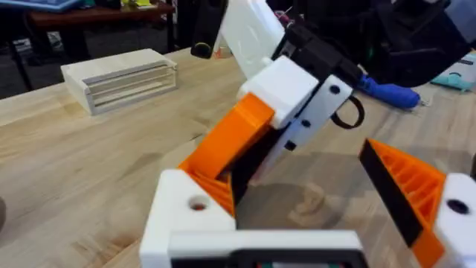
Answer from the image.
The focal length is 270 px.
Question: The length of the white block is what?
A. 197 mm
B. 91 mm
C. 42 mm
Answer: A

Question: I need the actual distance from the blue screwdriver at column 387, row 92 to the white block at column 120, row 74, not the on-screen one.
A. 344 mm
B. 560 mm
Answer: B

